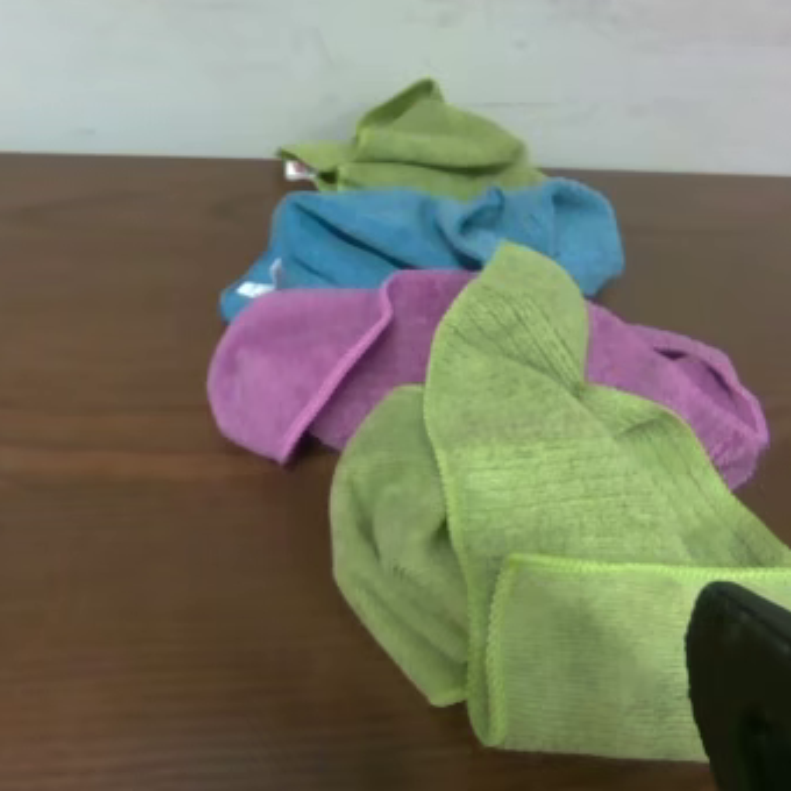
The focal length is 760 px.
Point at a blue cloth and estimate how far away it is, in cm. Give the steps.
Pixel: (352, 236)
Opposite edges: (262, 256), (617, 231)
Size in pixels = √((617 - 262)² + (256 - 231)²) = 356 px
Actual size ≈ 21.1 cm
Depth = focal length × actual size / size in pixels = 760 × 21.1 / 356 = 45.0 cm
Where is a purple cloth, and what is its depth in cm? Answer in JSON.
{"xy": [322, 347], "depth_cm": 32.1}
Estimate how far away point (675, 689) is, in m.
0.231
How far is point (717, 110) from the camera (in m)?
0.603
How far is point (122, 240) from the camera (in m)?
0.483
